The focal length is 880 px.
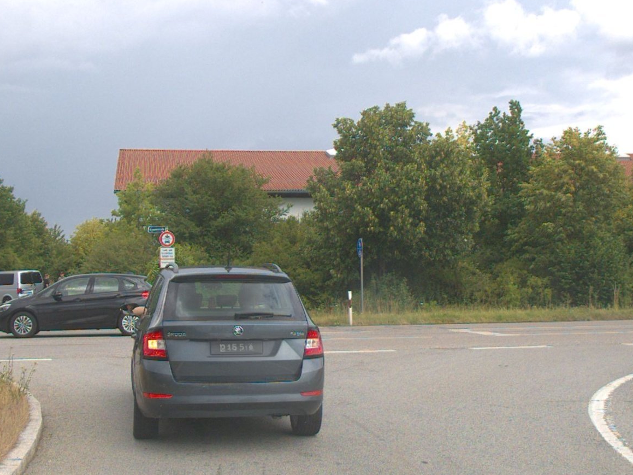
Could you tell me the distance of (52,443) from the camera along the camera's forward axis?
7.32 m

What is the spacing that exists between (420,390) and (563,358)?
4.24 metres

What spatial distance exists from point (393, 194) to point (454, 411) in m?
26.1

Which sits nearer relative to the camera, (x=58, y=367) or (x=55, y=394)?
(x=55, y=394)

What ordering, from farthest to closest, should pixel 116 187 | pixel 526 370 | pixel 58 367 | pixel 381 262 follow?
pixel 116 187, pixel 381 262, pixel 58 367, pixel 526 370

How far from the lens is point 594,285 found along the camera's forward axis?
36.1 metres

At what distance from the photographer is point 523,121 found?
4612 cm

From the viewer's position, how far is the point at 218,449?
687 cm

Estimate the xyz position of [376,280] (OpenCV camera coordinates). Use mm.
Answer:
(2503, 1692, 36964)

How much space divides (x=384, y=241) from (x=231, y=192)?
9.24 metres

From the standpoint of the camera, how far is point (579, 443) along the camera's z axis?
7.63 m

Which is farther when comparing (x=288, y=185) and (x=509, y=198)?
(x=288, y=185)

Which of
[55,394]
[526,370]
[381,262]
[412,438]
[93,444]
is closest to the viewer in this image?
[93,444]

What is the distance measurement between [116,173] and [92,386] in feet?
147

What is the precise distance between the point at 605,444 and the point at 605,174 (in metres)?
32.2

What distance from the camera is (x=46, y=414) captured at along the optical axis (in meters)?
8.76

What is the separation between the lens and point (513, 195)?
142ft

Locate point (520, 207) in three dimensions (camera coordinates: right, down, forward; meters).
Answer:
(10.18, -1.41, 44.58)

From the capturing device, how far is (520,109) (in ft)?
151

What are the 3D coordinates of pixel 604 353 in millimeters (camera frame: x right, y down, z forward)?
(4715, 1810, 14581)

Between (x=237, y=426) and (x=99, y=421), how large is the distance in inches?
57.8

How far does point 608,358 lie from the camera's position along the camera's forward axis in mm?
13861

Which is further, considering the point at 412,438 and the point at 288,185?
the point at 288,185
